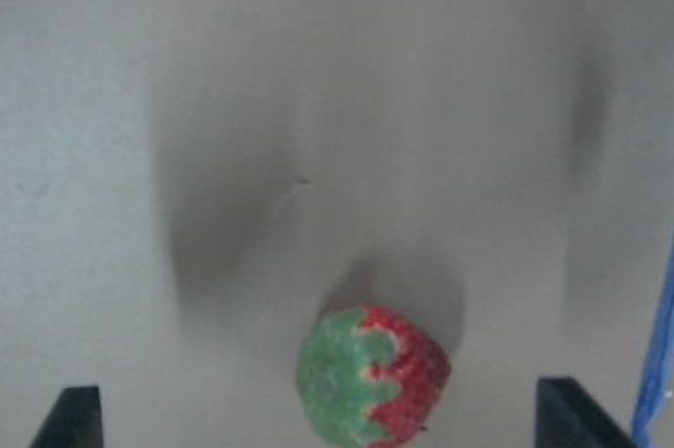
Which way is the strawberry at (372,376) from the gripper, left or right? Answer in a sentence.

Measured against the claw, the strawberry at (372,376) lies right.

